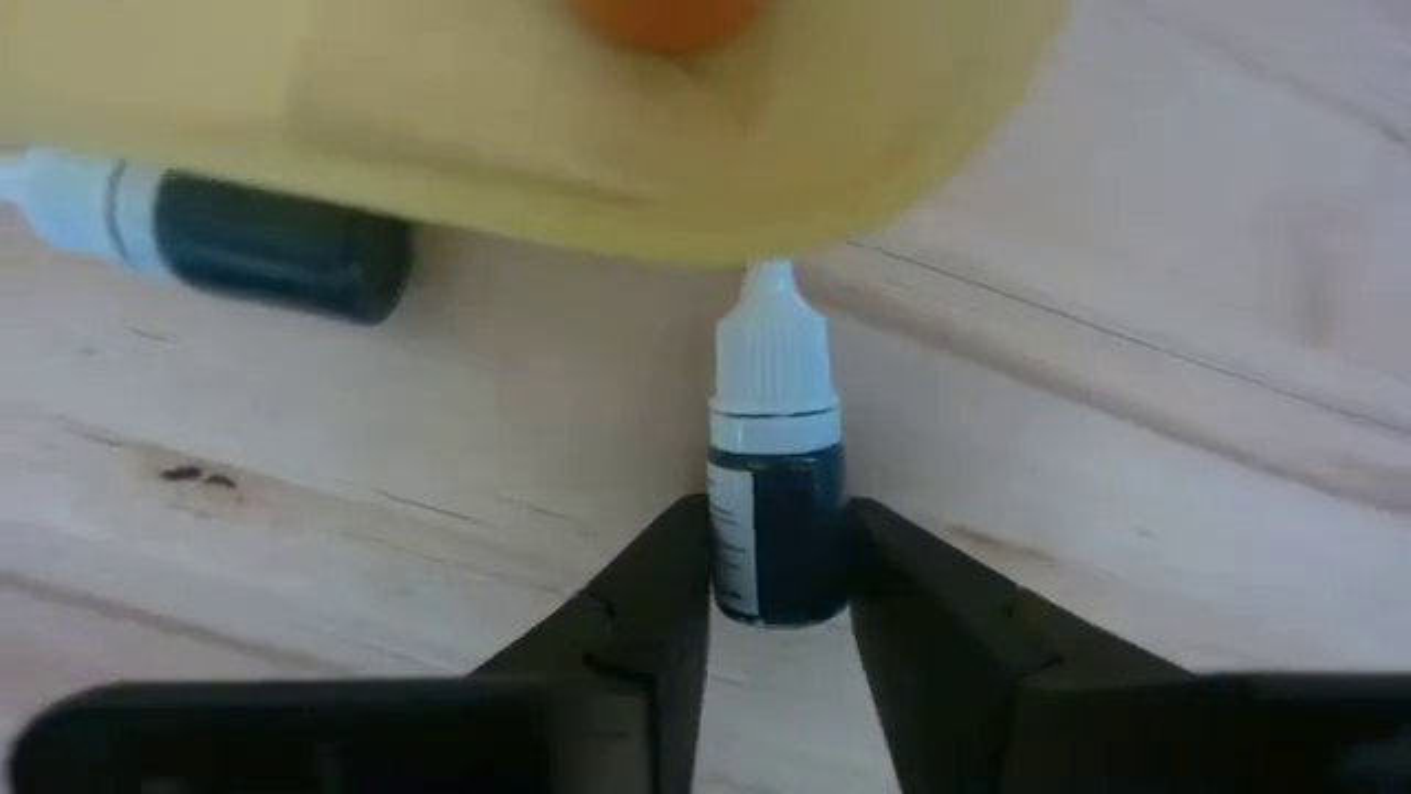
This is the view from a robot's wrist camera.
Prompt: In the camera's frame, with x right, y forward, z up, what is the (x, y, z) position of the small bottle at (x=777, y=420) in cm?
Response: [0.8, 8.7, -0.2]

